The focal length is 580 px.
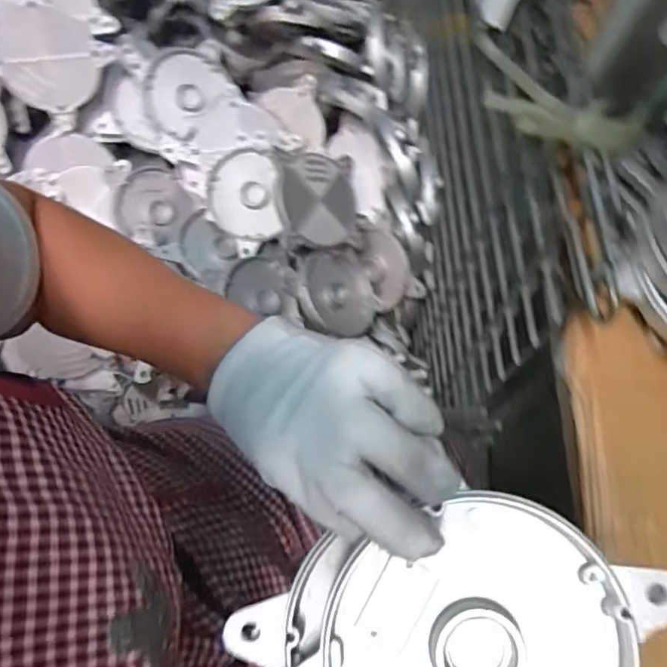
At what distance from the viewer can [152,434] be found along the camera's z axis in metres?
0.504

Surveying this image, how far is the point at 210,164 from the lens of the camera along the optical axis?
3.013 ft

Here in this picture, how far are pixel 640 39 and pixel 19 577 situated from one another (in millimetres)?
463

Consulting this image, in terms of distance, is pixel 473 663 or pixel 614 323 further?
pixel 614 323

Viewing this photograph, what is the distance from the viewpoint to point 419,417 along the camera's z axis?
24.8 centimetres

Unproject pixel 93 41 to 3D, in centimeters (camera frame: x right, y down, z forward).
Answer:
(-34.3, -41.7, 87.3)

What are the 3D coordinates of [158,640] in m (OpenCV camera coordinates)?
(-0.083, 0.146, 0.267)

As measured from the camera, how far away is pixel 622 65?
40.1cm

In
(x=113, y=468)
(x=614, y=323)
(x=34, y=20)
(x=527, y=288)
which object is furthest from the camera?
(x=34, y=20)

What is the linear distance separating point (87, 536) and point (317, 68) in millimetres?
932

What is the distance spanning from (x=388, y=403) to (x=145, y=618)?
6.05 inches

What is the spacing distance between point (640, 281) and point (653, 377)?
76 millimetres

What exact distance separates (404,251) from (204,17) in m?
0.496

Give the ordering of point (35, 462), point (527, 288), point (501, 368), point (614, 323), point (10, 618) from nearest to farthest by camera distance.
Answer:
1. point (10, 618)
2. point (35, 462)
3. point (614, 323)
4. point (527, 288)
5. point (501, 368)

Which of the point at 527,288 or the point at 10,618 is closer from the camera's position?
the point at 10,618

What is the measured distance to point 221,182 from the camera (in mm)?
875

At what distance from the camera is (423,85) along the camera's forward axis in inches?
35.53

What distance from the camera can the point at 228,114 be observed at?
92.9cm

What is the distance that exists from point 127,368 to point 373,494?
71.6 centimetres

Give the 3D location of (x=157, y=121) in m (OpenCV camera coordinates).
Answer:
(-0.277, -0.334, 0.946)

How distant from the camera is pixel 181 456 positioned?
19.34 inches

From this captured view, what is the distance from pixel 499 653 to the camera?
253mm

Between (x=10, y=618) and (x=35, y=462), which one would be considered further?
(x=35, y=462)
